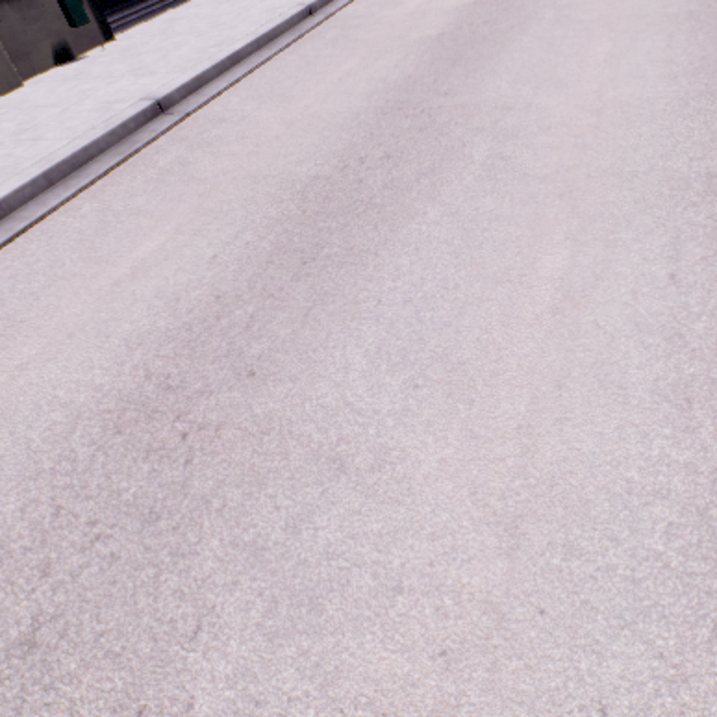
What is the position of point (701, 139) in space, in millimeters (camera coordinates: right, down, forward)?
(3181, -2029, 5031)

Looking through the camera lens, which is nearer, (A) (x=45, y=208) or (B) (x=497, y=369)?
(B) (x=497, y=369)

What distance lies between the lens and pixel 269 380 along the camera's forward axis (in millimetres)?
3991

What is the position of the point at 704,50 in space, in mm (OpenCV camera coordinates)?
(4234, -3761, 6552)

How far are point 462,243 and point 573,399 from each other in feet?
6.09

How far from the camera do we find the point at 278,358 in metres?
4.13

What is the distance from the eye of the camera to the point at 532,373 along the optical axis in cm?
347

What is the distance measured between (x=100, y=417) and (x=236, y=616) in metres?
1.85

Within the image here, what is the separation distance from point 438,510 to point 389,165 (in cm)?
409

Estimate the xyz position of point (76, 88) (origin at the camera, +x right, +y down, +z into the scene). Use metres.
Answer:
(-4.51, -4.43, 9.97)

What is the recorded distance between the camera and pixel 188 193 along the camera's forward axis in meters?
6.53

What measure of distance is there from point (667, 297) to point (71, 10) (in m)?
12.0

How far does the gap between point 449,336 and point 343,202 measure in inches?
90.7

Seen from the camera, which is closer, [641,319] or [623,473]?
[623,473]

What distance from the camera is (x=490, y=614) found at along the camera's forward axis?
8.38 feet

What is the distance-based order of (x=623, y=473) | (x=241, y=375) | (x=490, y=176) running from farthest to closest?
(x=490, y=176), (x=241, y=375), (x=623, y=473)

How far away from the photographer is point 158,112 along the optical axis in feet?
28.1

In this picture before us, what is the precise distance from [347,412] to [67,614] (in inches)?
65.5

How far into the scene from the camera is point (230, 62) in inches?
386

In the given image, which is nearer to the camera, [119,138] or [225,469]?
[225,469]

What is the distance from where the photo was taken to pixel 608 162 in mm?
5098

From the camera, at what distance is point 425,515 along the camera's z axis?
9.76 ft

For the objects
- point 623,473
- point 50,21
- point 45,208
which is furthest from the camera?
point 50,21
